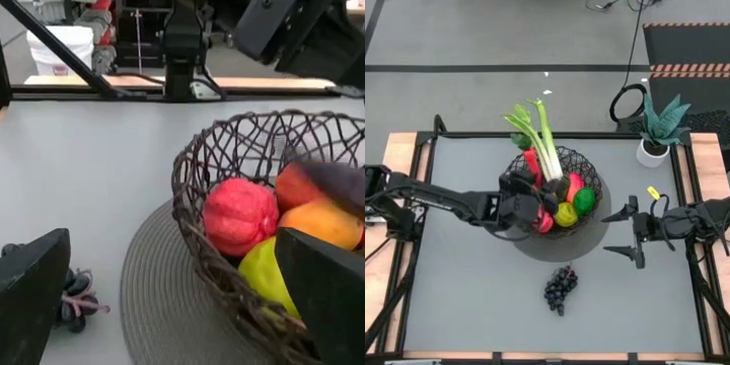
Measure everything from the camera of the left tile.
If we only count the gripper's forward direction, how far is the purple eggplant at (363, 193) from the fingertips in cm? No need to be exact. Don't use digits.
sixteen centimetres
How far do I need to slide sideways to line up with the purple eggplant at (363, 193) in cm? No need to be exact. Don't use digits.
right eighteen centimetres
